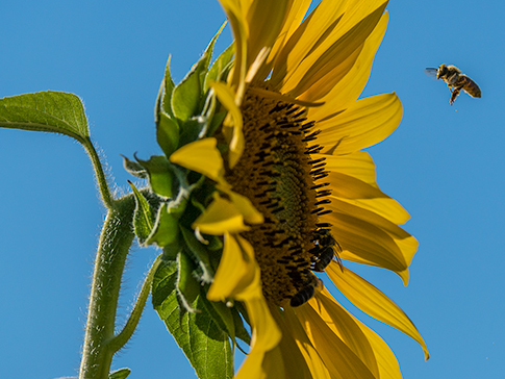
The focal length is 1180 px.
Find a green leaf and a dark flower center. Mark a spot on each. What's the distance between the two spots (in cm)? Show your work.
Green leaf: pixel (197, 344), depth ≈ 28.8 cm
Dark flower center: pixel (283, 197), depth ≈ 32.4 cm
Gap in the image plane ≈ 3.9 cm
Depth gap = 32.4 − 28.8 = 3.6 cm
Total distance = √(gap in the image plane² + depth gap²) = √(3.9² + 3.6²) = 5.3 cm
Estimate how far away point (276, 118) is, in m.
0.323
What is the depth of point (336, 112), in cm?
34.0
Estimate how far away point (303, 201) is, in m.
0.331
